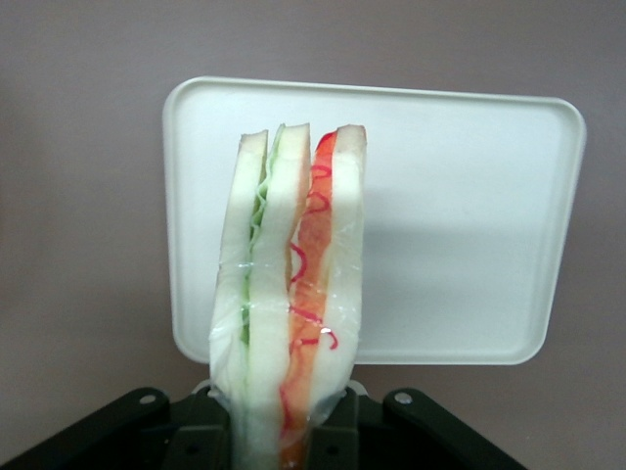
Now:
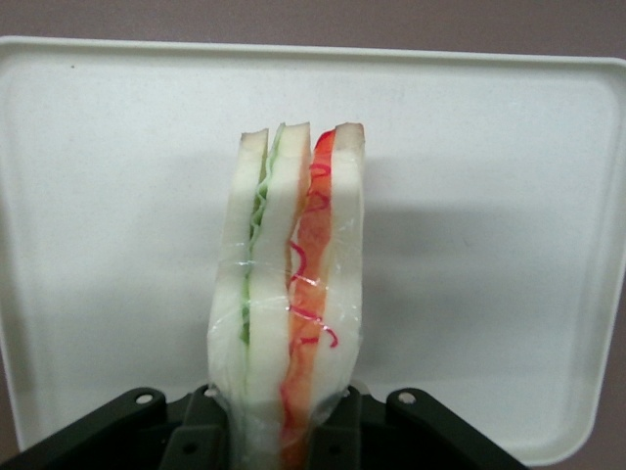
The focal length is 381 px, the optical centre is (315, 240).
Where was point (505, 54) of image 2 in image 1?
[491, 92]
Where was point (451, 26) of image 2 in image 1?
[458, 75]
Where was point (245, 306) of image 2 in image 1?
moved
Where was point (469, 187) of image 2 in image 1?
[466, 175]
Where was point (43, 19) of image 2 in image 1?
[215, 67]
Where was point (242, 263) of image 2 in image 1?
moved
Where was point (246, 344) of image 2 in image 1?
moved
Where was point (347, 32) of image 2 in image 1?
[394, 77]
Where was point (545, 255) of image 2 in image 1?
[515, 221]
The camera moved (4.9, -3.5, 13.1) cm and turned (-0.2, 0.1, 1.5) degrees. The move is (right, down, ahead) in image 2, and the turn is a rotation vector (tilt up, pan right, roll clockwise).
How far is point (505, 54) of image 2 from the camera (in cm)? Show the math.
Same point in image 1: (491, 92)
Lens distortion: small
Without the rotation = (491, 92) rotated by (0.2, -0.1, -1.5) degrees = (486, 86)
Disparity in y = 86 - 54 = 32 px
Pixels from centre = 86 - 240 = -154 px
Depth = (focal length × move down - pixels from centre × move ahead) / disparity = (381 × (-3.5) - (-154) × 13.1) / 32 = (-1333.5 - (-2017.4)) / 32 = 683.9 / 32 = 21.4 cm
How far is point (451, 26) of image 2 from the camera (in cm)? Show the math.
Same point in image 1: (458, 75)
Lens distortion: small
Without the rotation = (458, 75) rotated by (0.2, -0.1, -1.5) degrees = (453, 70)
Disparity in y = 70 - 26 = 44 px
Pixels from centre = 70 - 240 = -170 px
Depth = (focal length × move down - pixels from centre × move ahead) / disparity = (381 × (-3.5) - (-170) × 13.1) / 44 = (-1333.5 - (-2227)) / 44 = 893.5 / 44 = 20.3 cm
